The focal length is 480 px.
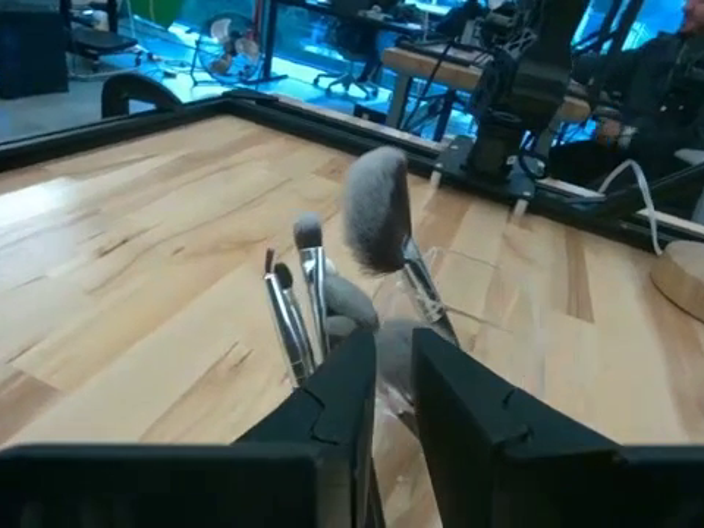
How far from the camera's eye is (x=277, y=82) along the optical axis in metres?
4.13

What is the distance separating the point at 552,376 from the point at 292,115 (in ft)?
1.75

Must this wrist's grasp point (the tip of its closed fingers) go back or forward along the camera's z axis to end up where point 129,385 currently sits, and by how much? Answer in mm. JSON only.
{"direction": "forward", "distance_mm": 132}

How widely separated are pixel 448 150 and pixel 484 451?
629mm

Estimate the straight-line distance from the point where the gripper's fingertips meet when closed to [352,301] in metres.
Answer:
0.04

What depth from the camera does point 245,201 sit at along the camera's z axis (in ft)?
1.49

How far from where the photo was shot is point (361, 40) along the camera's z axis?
155.32 inches

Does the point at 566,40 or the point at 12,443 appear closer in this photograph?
the point at 12,443

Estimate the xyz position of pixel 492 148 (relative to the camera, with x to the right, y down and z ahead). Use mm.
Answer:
(170, -140, 579)

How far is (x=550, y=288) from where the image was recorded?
0.43 meters

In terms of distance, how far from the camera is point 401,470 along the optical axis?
231 millimetres

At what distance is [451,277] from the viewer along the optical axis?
0.41 meters

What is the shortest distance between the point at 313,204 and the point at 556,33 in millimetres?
313

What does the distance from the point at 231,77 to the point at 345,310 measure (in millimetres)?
4276

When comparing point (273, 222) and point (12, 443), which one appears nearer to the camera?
point (12, 443)

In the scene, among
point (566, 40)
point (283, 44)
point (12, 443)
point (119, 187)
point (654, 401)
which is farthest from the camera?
point (283, 44)

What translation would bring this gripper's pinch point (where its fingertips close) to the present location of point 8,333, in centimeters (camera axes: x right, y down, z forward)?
(-19.5, 1.7, 14.3)

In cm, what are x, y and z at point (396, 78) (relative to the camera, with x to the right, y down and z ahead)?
(17.7, -74.0, 190.0)

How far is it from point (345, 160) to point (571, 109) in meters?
1.35

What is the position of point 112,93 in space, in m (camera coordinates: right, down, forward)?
(-0.295, -0.210, 0.582)

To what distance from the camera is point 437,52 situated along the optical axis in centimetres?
192.6

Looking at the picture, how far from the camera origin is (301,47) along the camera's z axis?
4.21 m

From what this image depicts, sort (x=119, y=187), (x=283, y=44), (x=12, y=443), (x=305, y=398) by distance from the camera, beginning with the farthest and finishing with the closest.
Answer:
(x=283, y=44) > (x=119, y=187) > (x=12, y=443) > (x=305, y=398)

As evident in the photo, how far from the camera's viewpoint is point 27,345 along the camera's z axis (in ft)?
0.81

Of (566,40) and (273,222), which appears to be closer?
(273,222)

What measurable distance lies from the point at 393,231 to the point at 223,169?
369 millimetres

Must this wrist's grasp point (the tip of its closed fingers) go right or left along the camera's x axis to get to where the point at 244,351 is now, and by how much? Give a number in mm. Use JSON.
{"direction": "left", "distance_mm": 74}
